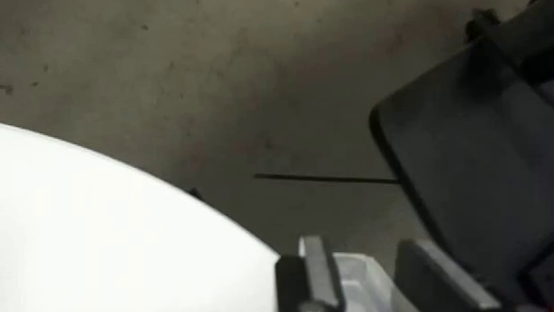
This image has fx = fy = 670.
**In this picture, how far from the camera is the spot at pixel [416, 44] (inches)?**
63.8 in

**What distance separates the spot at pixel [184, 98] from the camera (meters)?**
1.368 m

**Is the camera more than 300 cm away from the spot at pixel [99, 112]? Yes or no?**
no

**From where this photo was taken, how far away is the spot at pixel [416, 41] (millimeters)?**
1623 mm

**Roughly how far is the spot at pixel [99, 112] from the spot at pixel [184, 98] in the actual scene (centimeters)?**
17.8 cm

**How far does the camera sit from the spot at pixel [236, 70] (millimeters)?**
1429 mm

